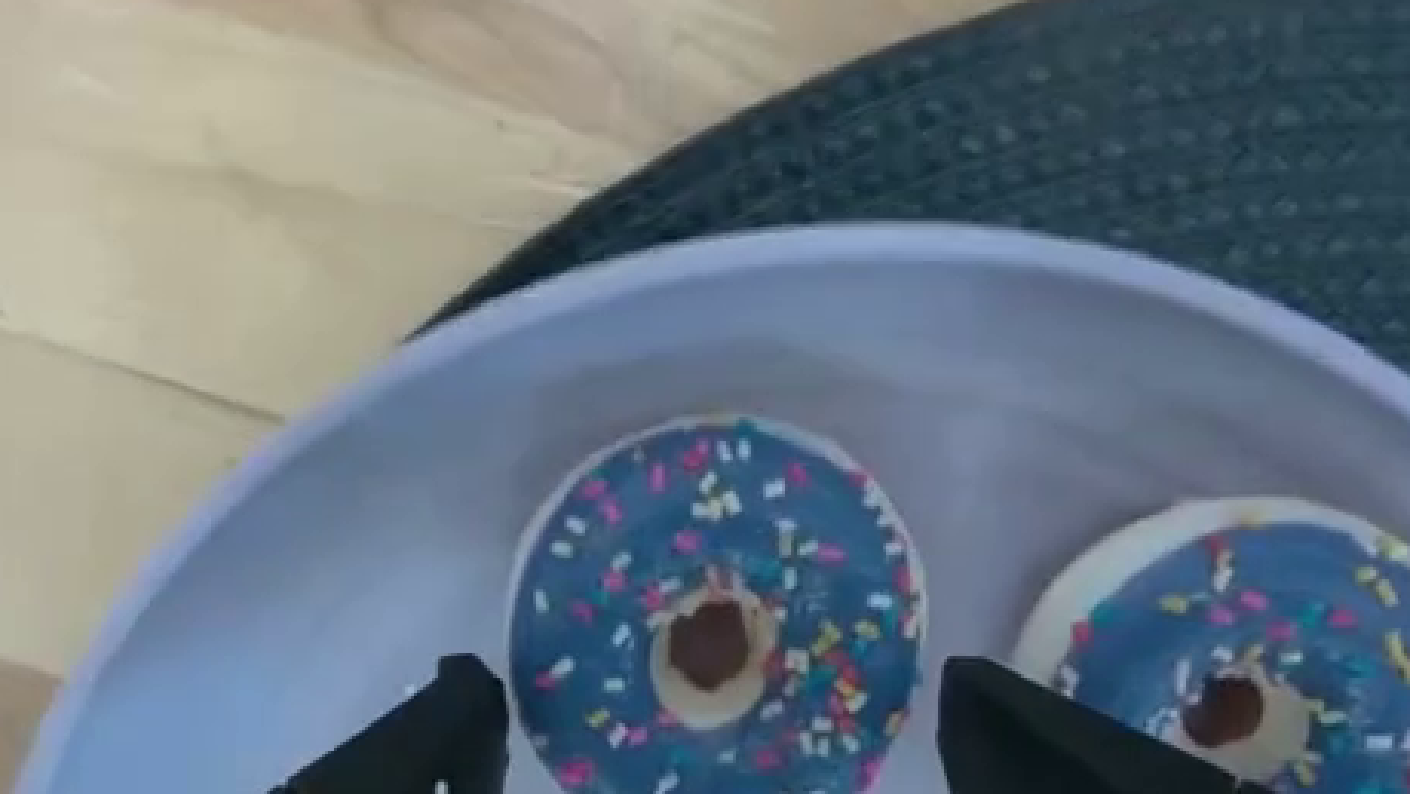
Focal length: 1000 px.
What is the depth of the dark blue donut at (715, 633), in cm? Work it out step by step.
Actual size: about 4.2 cm
Edge pixels: (510, 633), (918, 633)
Size in pixels = 918 - 510 = 408 px
Distance from the camera = focal length * actual size / size in pixels = 1000 * 4.2 / 408 = 10.3 cm
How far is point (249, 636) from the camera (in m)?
0.104
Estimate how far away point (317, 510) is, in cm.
9.8
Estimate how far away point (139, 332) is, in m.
0.118
